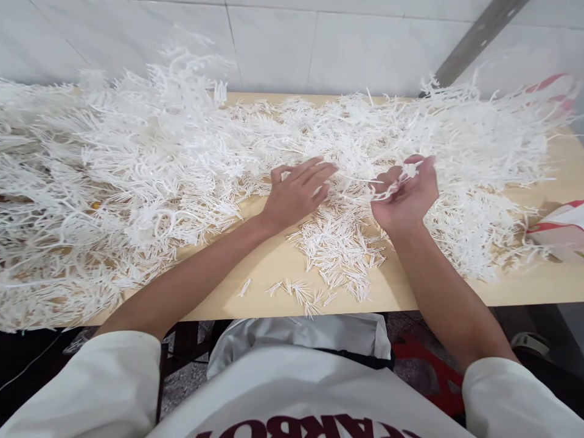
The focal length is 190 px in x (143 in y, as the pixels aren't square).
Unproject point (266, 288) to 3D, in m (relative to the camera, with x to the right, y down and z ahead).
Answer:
(-0.039, 0.142, 0.296)

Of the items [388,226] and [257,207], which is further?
[257,207]

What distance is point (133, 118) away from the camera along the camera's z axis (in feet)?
0.781

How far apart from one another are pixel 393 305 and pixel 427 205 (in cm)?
21.0

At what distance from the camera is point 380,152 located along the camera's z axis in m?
0.377

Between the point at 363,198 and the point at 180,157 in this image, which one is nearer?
the point at 180,157

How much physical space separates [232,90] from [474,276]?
0.704 meters

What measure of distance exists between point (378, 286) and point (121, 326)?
1.110 ft

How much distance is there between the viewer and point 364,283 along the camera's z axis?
0.997ft

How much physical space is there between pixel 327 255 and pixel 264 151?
0.249 m

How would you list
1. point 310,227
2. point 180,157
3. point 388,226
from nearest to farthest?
1. point 180,157
2. point 388,226
3. point 310,227

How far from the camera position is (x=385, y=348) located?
0.354 metres

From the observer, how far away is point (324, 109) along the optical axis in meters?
0.420

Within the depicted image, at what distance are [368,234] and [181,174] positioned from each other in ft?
1.014

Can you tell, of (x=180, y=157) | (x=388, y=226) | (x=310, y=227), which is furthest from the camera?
(x=310, y=227)

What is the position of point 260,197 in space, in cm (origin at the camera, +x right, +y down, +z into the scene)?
(-5.9, -5.1, 35.4)

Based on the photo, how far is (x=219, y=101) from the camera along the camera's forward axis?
0.243 m

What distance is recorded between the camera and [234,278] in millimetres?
297

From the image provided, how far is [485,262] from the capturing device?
0.326 metres

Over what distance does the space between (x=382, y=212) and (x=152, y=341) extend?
1.171 ft

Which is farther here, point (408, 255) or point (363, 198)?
point (363, 198)

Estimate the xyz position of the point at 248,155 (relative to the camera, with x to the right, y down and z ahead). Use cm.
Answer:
(-6.8, -13.2, 30.2)

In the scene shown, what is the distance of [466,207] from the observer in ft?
1.110
